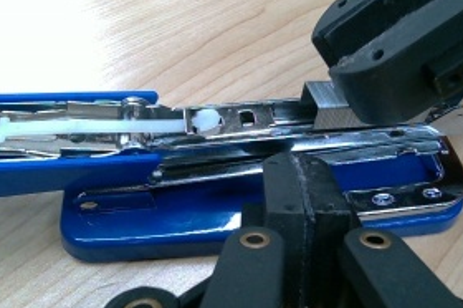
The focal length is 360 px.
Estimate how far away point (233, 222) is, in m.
0.107
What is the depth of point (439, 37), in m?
0.077
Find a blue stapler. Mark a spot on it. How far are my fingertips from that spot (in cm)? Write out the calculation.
Where the fingertips would meet: at (287, 202), depth ≈ 11.4 cm
Blue stapler: at (152, 166), depth ≈ 9.4 cm
Forward = object depth - fingertip depth = 9.4 - 11.4 = -2.0 cm
Right of the fingertips ≈ -3.7 cm
Down from the fingertips ≈ -1.1 cm
Total distance = sqrt(forward^2 + right^2 + down^2) = sqrt((-2.0)^2 + (-3.7)^2 + (-1.1)^2) = 4.3 cm
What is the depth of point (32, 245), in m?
0.108
